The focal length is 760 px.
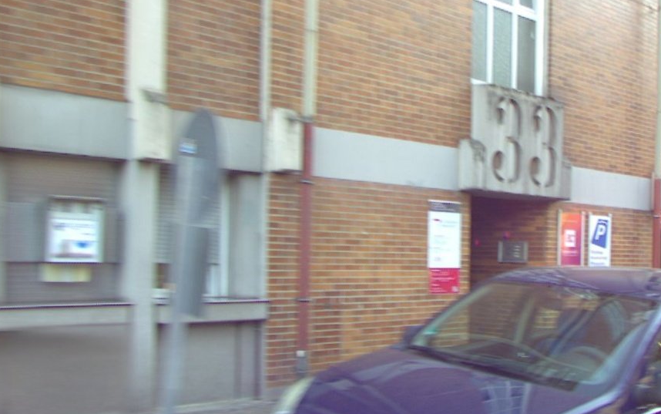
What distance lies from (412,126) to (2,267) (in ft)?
14.2

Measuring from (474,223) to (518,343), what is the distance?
5447mm

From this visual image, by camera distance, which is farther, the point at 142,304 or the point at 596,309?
the point at 142,304

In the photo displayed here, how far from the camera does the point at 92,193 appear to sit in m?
6.51

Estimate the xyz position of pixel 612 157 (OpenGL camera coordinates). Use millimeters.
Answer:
(3943, 657, -10586)

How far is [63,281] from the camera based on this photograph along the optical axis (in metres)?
6.28

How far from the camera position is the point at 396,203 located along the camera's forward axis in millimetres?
8079

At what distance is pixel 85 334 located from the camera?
20.4 feet

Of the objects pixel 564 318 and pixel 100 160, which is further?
pixel 100 160

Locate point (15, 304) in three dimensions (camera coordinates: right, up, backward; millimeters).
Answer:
(-2440, -738, -6030)

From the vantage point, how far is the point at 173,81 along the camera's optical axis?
22.3 feet

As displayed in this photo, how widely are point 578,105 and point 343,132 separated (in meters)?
4.01

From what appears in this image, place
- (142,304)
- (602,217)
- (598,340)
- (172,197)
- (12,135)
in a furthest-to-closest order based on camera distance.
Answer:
(602,217), (172,197), (142,304), (12,135), (598,340)

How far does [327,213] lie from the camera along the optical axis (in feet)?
24.8

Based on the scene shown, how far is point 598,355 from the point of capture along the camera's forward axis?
4611 mm

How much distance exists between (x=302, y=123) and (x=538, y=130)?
11.2ft

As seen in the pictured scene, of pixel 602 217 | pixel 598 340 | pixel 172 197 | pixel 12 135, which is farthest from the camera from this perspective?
pixel 602 217

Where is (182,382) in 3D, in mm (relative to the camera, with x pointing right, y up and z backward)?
(-1290, -1492, -6698)

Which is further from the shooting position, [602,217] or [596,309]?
[602,217]

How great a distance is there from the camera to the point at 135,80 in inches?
253

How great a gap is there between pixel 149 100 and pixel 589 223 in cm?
642

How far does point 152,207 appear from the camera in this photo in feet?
21.1

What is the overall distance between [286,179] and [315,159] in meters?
0.39
